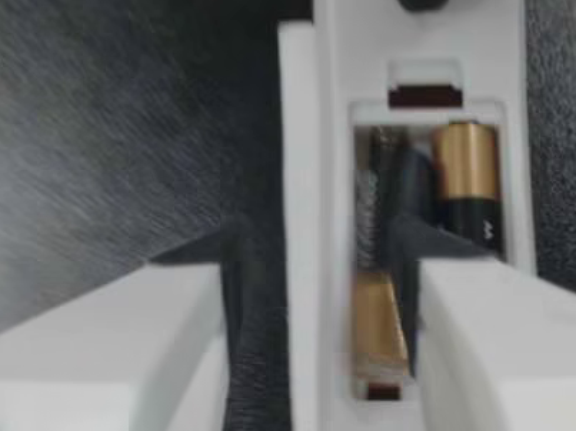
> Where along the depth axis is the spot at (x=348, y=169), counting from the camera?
The camera is separated from the spot at (x=348, y=169) by 186 mm.
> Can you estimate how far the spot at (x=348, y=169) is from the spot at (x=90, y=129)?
Taking depth into account, the spot at (x=90, y=129) and the spot at (x=348, y=169) are 68 mm apart.
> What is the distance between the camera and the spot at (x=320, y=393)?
The spot at (x=320, y=393) lies at roughly 177 mm from the camera.
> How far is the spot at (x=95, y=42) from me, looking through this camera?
The depth of the spot at (x=95, y=42) is 223 mm.
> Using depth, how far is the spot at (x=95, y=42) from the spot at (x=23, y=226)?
The distance separating the spot at (x=95, y=42) and the spot at (x=23, y=226) is roughly 48 mm.
